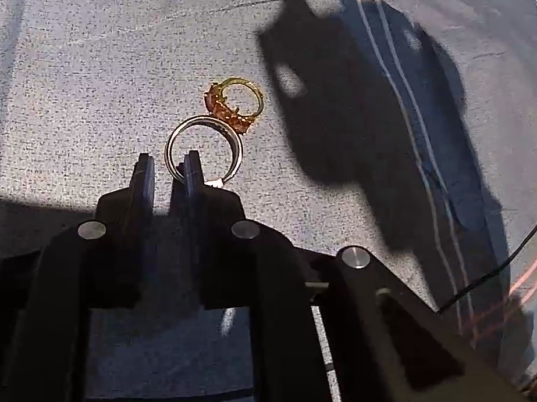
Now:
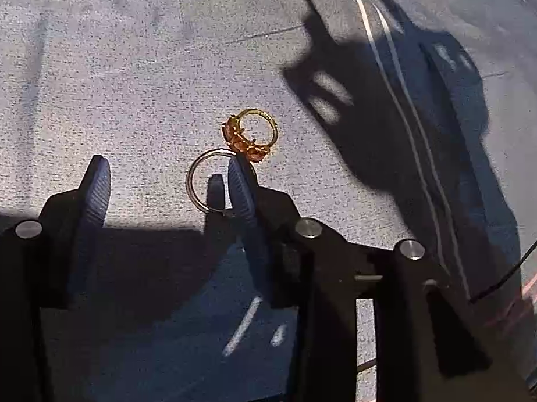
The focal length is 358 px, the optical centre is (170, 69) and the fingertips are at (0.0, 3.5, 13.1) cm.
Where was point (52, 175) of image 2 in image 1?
[25, 144]
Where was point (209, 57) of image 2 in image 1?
[193, 25]
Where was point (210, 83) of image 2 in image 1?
[193, 51]
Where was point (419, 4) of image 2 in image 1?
out of view
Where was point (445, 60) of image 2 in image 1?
[438, 37]
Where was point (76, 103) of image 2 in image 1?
[52, 70]
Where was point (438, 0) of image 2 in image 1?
out of view
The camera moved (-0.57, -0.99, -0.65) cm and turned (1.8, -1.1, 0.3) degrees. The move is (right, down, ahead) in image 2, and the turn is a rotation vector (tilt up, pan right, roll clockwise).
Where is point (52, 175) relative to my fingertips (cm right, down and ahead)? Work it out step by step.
Same point in image 1: (25, 144)
Lens distortion: too large to triangulate
Depth by eye ~ 13.6 cm
Right of the camera ~ -4.8 cm
Down from the camera ~ 4.3 cm
Offset = (right, down, depth) - fingertips = (-4.8, 4.3, 13.6) - (0.0, 3.5, 13.1) = (-4.8, 0.8, 0.5) cm
Between the fingers? maybe
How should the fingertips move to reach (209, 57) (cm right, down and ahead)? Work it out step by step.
Same point in image 1: (193, 25)
Lens distortion: small
Without the rotation = (193, 25) rotated by (-1.8, 1.1, -0.3) degrees = (200, 36)
Shift in y = 36 - 57 = -21 px
Pixels from centre = 36 - 69 = -33 px
Depth = (focal length * move down - pixels from centre * move ahead) / shift = (358 * (-0.99) - (-33) * (-0.65)) / (-21) = (-354.42 - 21.45) / (-21) = -375.87 / (-21) = 17.9 cm
Right of the camera = (x - centre x) * depth / focal length = (209 - 170) * 17.9 / 358 = 1.9 cm
Down from the camera = (y - centre y) * depth / focal length = (57 - 69) * 17.9 / 358 = -0.6 cm
Offset = (right, down, depth) - fingertips = (1.9, -0.6, 17.9) - (0.0, 3.5, 13.1) = (1.9, -4.1, 4.8) cm
Between the fingers? no
